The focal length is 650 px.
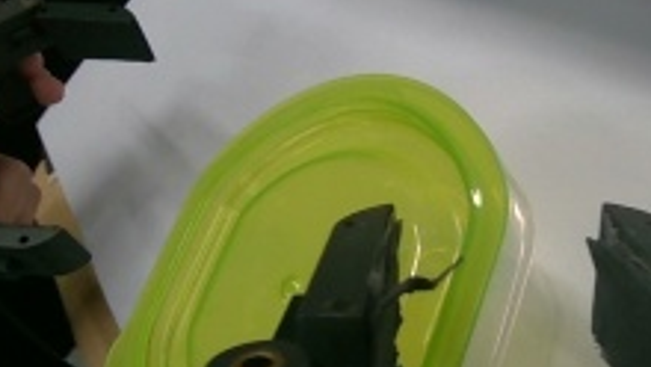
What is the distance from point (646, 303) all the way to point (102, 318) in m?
0.322

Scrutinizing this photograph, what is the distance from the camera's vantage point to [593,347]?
0.149m

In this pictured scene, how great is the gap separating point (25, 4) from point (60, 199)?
20.3 cm

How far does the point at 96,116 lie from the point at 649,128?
35.0 centimetres

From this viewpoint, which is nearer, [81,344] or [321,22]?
[321,22]

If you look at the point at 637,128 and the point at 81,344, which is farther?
the point at 81,344

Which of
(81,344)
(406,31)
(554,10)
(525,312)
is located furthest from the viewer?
(81,344)

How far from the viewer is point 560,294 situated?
16.2 cm

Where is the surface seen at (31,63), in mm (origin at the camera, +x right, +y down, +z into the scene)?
(-115, -47, 286)

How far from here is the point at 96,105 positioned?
1.442 ft

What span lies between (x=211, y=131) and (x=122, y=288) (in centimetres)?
8.4

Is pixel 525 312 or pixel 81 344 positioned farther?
pixel 81 344

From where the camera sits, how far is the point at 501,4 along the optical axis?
0.748 ft

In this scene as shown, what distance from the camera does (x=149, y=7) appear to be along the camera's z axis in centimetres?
46.0

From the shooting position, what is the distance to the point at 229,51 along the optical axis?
1.159 feet

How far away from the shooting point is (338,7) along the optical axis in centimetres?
30.2

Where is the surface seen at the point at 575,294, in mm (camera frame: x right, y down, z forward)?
(65, 29, 159)

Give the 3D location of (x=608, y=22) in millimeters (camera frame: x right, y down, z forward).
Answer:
(88, -51, 191)

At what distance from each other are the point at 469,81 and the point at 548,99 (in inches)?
1.40

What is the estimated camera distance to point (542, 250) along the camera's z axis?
0.563 ft

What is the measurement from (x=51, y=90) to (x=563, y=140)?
212mm

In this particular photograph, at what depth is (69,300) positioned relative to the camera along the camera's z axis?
1.284 feet

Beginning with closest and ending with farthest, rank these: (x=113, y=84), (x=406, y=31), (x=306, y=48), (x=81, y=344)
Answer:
(x=406, y=31), (x=306, y=48), (x=81, y=344), (x=113, y=84)
